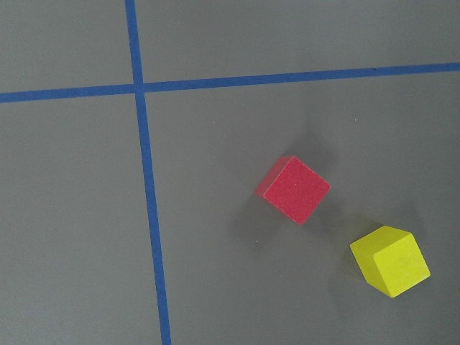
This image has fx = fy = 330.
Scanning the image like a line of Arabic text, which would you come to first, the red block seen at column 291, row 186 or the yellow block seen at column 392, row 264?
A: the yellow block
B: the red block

A

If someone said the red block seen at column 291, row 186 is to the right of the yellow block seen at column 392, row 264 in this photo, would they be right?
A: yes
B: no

B

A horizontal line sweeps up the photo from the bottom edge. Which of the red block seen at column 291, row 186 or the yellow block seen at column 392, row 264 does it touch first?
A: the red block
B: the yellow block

B

